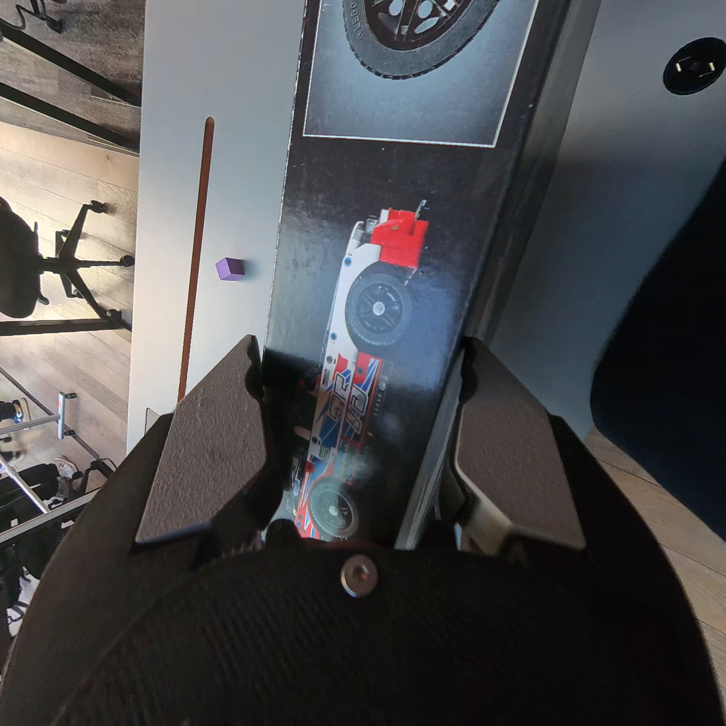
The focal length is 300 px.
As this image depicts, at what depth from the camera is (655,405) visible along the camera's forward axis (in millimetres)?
244

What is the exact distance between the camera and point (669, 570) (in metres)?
0.05

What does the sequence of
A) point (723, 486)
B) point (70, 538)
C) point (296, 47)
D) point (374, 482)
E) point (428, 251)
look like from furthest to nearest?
point (296, 47) > point (723, 486) > point (374, 482) > point (428, 251) > point (70, 538)

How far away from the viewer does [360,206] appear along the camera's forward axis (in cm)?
9.1

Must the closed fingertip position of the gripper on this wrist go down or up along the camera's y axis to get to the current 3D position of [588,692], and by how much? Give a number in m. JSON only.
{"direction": "down", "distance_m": 0.057}

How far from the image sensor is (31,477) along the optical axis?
2.44 meters

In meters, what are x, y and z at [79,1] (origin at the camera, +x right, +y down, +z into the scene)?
(-1.491, -1.900, 1.600)

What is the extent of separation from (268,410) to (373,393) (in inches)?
1.81

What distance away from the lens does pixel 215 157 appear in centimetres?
44.9

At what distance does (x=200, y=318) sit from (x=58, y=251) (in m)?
2.09

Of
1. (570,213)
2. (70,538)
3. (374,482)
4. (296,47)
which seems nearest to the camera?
(70,538)

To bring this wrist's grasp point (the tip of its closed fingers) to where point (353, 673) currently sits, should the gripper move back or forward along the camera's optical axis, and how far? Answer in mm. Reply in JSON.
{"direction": "back", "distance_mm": 112}

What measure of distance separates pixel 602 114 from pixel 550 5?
0.930 feet

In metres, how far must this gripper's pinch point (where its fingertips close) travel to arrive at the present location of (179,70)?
0.58

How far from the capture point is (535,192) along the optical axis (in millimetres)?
176

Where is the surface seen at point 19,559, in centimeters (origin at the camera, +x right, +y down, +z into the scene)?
(-242.0, 138.2, 214.4)

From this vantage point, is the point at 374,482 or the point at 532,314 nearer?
the point at 374,482

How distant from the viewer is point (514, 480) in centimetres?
6.9

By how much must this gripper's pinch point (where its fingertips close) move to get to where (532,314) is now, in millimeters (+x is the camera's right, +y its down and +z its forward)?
(169, -33, 151)

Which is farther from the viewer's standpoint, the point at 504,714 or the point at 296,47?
the point at 296,47

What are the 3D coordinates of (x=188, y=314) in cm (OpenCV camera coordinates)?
(-30.8, -8.6, 53.7)

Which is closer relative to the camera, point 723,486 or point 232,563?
point 232,563

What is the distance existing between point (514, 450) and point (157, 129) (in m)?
0.69

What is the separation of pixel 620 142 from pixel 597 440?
0.95m

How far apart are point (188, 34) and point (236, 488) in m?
0.65

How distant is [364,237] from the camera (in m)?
0.09

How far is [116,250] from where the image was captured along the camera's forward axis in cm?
183.0
